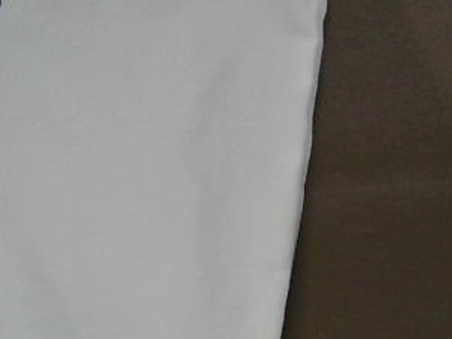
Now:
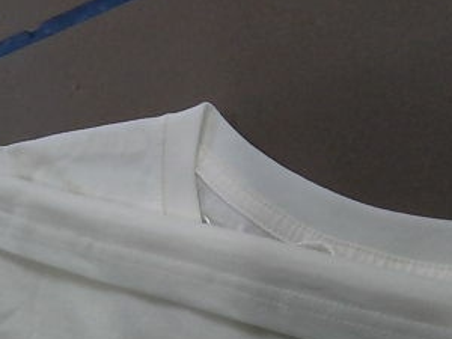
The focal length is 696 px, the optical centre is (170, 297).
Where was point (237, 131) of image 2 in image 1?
out of view
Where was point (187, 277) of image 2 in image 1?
out of view
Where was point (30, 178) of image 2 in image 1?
out of view
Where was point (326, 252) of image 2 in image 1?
out of view
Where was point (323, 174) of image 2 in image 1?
out of view
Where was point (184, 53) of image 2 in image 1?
out of view
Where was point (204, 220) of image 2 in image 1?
out of view
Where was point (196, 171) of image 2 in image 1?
out of view
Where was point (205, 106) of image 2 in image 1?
out of view
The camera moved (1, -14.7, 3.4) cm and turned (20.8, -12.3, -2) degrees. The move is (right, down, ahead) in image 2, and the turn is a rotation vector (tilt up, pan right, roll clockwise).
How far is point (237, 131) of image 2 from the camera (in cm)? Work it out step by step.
Match in image 1: out of view, so can't triangulate
Depth by eye ≈ 32.4 cm
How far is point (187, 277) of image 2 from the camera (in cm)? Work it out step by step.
Match in image 1: out of view, so can't triangulate
Depth by eye ≈ 32.6 cm
